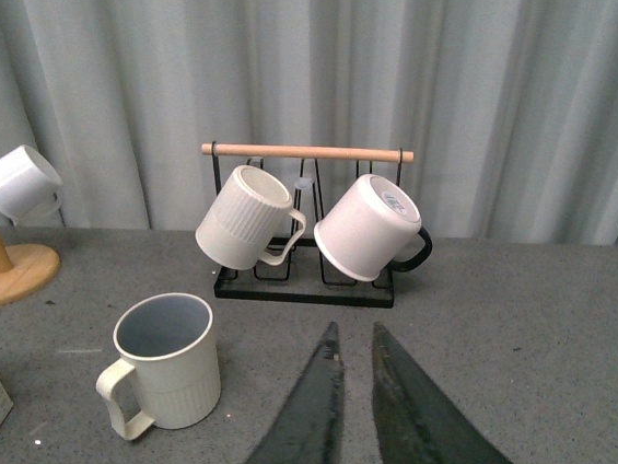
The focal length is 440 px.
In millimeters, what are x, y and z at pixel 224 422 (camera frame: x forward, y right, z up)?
(396, -77, -175)

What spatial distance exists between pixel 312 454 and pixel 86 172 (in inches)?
26.77

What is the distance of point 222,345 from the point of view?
483 millimetres

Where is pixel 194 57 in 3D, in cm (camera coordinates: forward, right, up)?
(55.8, -14.7, 22.4)

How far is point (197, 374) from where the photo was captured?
363 millimetres

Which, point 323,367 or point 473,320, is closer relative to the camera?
point 323,367

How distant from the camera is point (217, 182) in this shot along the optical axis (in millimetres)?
541

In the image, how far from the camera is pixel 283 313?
529 mm

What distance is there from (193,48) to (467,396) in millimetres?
514

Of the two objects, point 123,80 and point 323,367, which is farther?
point 123,80

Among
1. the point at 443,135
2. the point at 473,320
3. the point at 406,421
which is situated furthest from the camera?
the point at 443,135

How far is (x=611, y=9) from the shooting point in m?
0.518

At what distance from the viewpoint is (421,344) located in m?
0.486

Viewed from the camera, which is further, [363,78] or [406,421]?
[363,78]

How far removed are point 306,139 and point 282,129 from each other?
39 millimetres

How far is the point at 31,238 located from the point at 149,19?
38.6 centimetres

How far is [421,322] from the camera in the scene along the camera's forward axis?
0.517 m

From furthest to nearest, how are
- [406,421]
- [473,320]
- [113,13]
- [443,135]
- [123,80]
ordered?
[443,135] → [123,80] → [113,13] → [473,320] → [406,421]

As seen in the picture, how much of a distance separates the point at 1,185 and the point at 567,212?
783 millimetres

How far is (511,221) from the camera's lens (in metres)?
0.710

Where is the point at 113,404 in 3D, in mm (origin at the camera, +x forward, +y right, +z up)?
(335, -152, -134)

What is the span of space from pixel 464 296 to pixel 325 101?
0.324 meters

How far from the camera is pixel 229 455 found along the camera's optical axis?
369 mm
